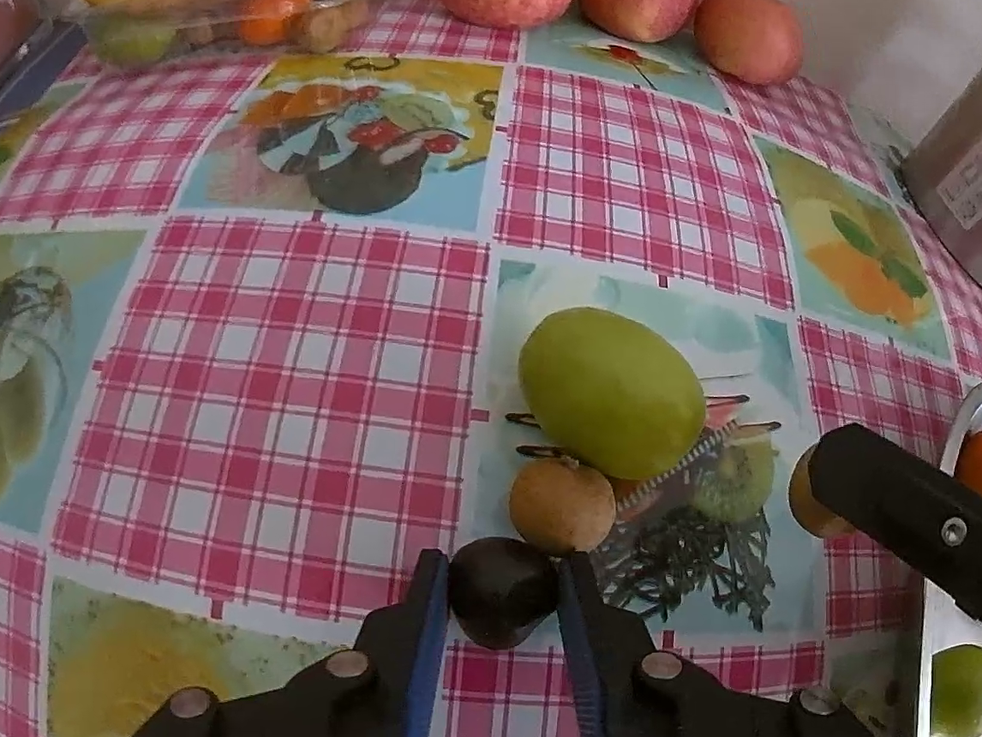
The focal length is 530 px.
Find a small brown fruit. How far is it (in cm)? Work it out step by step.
Pixel: (561, 506)
Opposite edges: (512, 482), (610, 529)
Apparent size = √((610 − 512)² + (529 − 482)²) = 109 px
True size ≈ 2.7 cm
Distance = focal length × true size / apparent size = 530 × 2.7 / 109 = 13.1 cm
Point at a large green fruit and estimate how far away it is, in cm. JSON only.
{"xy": [610, 391], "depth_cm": 12.1}
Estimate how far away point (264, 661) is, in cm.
11.7
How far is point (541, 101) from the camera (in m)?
0.202
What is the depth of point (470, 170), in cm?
18.0
